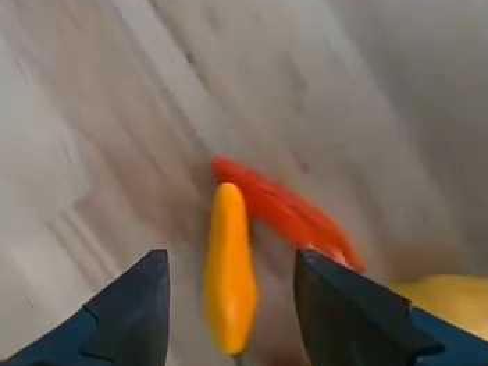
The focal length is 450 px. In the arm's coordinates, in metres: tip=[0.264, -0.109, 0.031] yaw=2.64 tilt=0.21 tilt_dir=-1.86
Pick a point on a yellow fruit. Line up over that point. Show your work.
Yellow fruit: at (480, 316)
Spot straight below the gripper: (237, 236)
Error right in the image ≈ 0.061 m
Error up in the image ≈ -0.013 m
Image right, in the arm's axes = (cos(yaw), sin(yaw)) = (cos(2.64), sin(2.64)) = (-0.877, 0.481)
Image up, in the arm's axes = (-sin(yaw), cos(yaw)) = (-0.481, -0.877)
Move = error right × image right + error up × image up = 0.061 × (-0.877, 0.481) + (-0.013) × (-0.481, -0.877) = (-0.047, 0.041) m
Target = tip + move = (0.264, -0.109) + (-0.047, 0.041) = (0.217, -0.068) m
Distance to move = √((-0.047)² + 0.041²) = 0.062 m
Lined up before moving (within 0.02 m)? 0.062 ≥ 0.02, so no
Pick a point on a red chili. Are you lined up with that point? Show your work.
Red chili: at (288, 216)
Spot straight below the gripper: (237, 236)
Error right in the image ≈ 0.016 m
Error up in the image ≈ 0.006 m
Image right, in the arm's axes = (cos(yaw), sin(yaw)) = (cos(2.64), sin(2.64)) = (-0.877, 0.481)
Image up, in the arm's axes = (-sin(yaw), cos(yaw)) = (-0.481, -0.877)
Move = error right × image right + error up × image up = 0.016 × (-0.877, 0.481) + 0.006 × (-0.481, -0.877) = (-0.017, 0.002) m
Target = tip + move = (0.264, -0.109) + (-0.017, 0.002) = (0.247, -0.107) m
Distance to move = √((-0.017)² + 0.002²) = 0.017 m
Lined up (within 0.02 m)? 0.017 < 0.02, so yes
